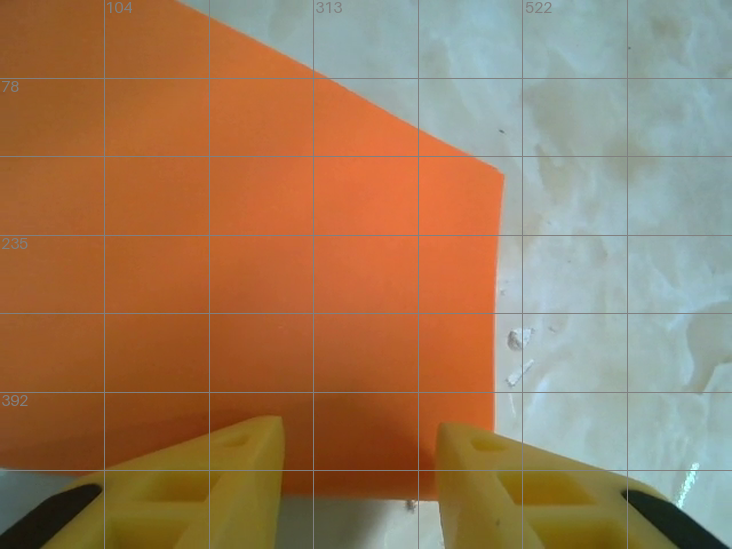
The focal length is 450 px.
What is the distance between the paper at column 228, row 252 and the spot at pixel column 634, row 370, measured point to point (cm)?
13.8 centimeters or so.
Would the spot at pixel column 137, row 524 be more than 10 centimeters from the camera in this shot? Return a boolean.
False
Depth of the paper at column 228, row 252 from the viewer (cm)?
Around 9.4 centimeters.
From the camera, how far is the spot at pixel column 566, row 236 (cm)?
14.2 centimeters.
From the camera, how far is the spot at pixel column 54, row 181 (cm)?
8.2 centimeters from the camera.
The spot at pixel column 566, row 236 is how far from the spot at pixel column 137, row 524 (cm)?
My estimate is 13.5 centimeters.
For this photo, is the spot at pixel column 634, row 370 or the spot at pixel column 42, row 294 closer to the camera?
The spot at pixel column 42, row 294.
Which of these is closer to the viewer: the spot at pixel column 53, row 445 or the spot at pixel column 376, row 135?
Pretty sure it's the spot at pixel column 53, row 445.
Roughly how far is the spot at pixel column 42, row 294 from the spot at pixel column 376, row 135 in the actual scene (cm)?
Somewhere around 8.0 centimeters.
